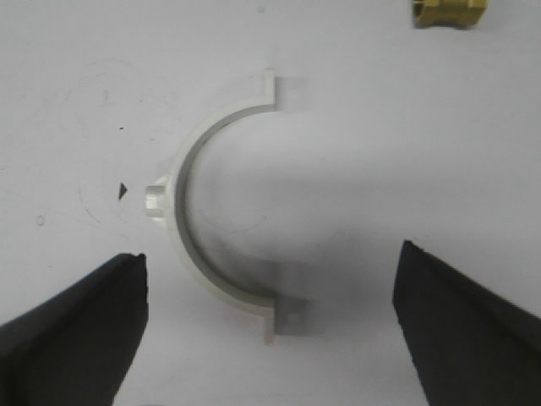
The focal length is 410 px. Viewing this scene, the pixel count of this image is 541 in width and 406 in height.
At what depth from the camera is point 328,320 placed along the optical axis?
24.3cm

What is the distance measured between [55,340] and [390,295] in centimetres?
20.6

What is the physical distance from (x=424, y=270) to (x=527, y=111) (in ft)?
0.64

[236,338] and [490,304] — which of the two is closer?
[490,304]

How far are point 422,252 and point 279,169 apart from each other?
14.5cm

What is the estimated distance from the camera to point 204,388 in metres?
0.24

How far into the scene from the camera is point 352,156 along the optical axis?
0.25 metres

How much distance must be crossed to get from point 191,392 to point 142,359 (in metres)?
0.04

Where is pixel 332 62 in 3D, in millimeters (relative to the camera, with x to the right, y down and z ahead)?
(37, -74, 250)

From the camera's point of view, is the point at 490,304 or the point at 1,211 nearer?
the point at 490,304

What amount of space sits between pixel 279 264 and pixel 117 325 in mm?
155

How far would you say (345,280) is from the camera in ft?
0.80

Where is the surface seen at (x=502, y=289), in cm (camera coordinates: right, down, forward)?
(13.4, 6.1, 24.2)

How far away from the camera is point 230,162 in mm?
248

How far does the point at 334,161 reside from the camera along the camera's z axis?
0.25 meters

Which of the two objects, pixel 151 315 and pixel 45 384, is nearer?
pixel 45 384

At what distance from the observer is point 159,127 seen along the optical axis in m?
0.25

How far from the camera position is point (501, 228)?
24.4 centimetres

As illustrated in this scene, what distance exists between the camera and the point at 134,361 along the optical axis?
0.797 ft

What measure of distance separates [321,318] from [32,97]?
21.6 centimetres

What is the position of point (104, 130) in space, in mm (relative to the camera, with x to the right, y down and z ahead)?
(-100, -32, 249)
